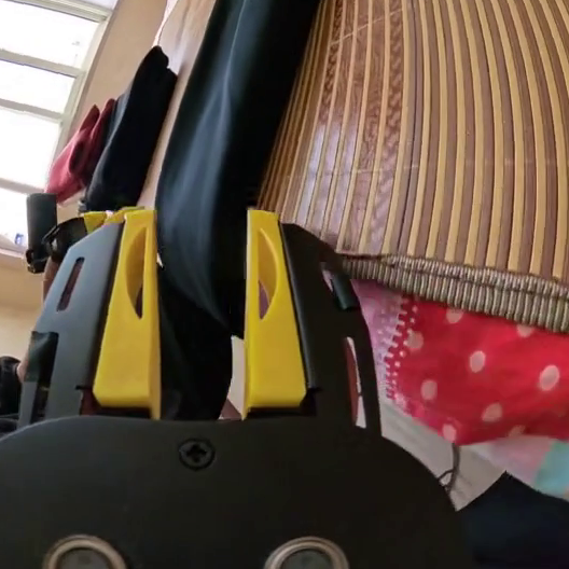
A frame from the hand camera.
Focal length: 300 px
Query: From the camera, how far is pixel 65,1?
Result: 108.7 centimeters
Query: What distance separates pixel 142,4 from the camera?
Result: 129.4 centimeters
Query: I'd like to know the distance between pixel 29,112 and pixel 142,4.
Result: 111.4 centimeters
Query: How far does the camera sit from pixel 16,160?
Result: 132.2 centimeters
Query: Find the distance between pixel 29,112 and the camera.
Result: 125.7 centimeters
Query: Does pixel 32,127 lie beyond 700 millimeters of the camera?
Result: yes
